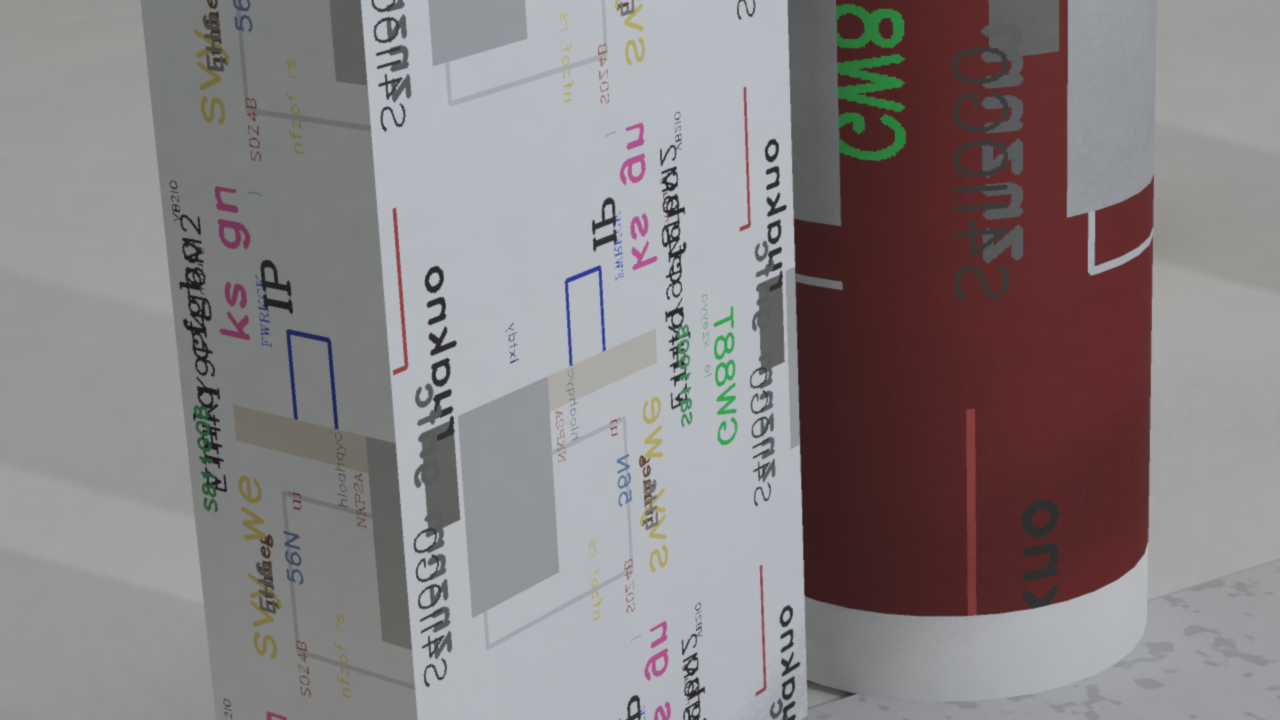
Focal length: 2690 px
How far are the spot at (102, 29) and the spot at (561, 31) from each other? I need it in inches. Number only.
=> 28.0
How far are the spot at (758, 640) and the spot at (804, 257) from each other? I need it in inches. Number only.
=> 2.5
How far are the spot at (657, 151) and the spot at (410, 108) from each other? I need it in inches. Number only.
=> 2.0
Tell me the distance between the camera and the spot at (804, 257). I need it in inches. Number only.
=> 16.6
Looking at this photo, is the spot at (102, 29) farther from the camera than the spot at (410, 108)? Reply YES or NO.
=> YES.
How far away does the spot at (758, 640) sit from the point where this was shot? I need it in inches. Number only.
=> 15.7
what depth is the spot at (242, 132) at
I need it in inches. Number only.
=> 12.9
